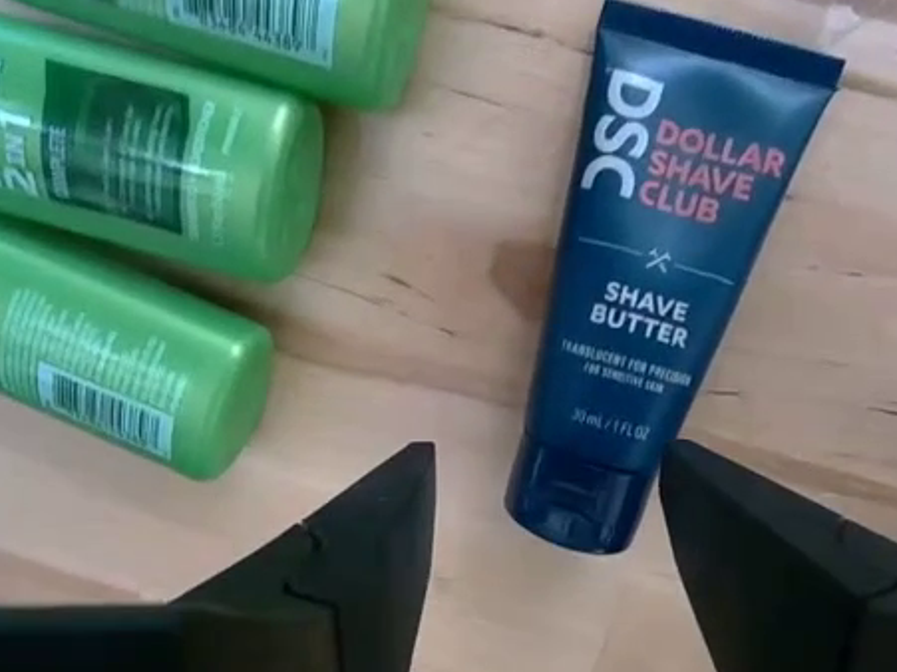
Would pushing the shave butter tube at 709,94 toward the green bottle at 142,152 send it rightward in this image?
No

If you walked around to the far side and faced the camera, would the shave butter tube be on your left or right relative to the green bottle at 142,152?
Left

